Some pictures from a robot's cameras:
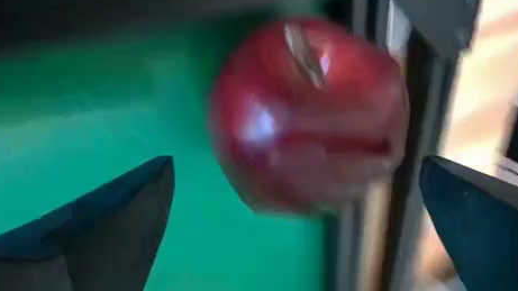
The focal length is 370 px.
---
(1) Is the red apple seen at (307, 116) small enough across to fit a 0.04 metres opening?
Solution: No
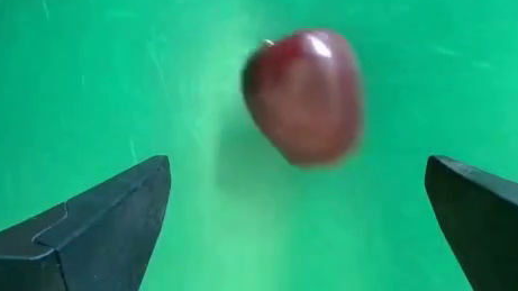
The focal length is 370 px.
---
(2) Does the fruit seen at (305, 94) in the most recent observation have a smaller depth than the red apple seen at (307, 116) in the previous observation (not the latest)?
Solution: No
